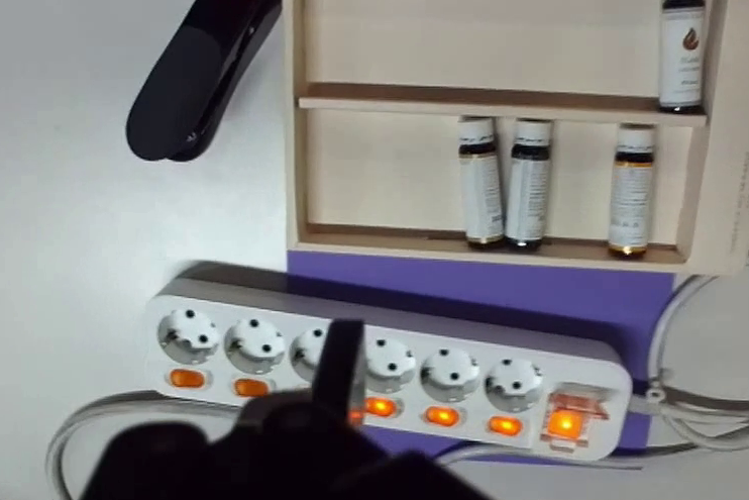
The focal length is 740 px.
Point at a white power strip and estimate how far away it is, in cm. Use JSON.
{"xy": [471, 382], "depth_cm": 48.6}
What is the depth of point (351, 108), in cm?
44.1
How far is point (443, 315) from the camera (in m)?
0.503
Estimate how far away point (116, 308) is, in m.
0.506
